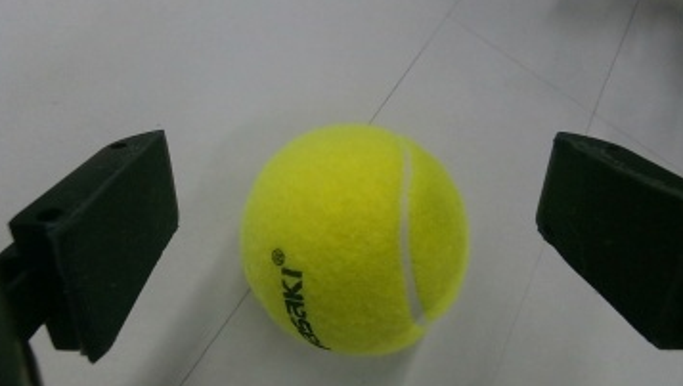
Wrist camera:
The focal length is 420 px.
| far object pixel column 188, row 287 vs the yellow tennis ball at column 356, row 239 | pixel column 188, row 287 |
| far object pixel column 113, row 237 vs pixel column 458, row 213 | pixel column 458, row 213 |
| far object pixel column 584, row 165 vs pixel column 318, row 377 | pixel column 318, row 377 |
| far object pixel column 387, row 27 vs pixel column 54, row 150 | pixel column 387, row 27 |
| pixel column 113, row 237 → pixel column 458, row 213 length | 8.2 cm |
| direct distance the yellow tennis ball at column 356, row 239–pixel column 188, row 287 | 7.4 cm |
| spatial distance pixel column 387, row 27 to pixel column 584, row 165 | 14.9 cm |
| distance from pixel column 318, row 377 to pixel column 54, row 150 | 12.2 cm |
